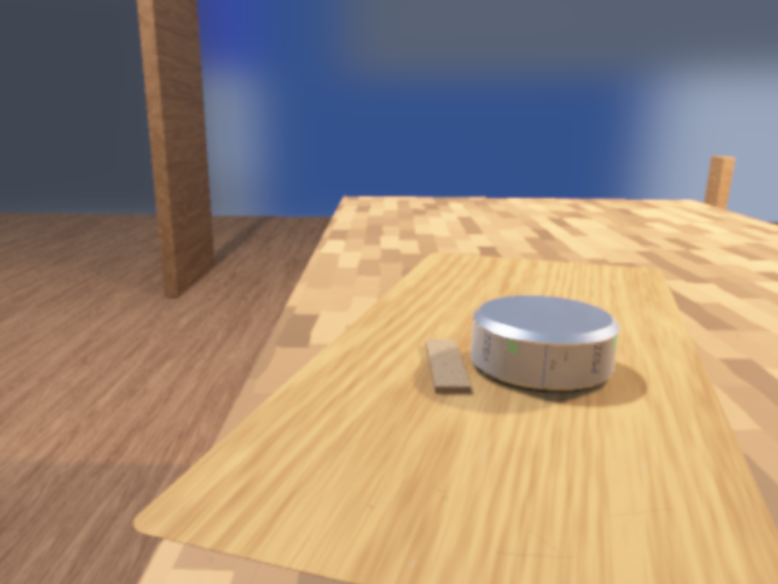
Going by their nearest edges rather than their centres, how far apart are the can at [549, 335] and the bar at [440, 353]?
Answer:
0.2 in
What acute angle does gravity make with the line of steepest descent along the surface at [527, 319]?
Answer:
90 degrees
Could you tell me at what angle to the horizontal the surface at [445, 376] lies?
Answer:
0 degrees
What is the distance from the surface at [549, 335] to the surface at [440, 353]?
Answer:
3.1 in
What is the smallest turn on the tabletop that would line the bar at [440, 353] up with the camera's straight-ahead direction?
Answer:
1 degree
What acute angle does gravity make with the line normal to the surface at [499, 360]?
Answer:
90 degrees
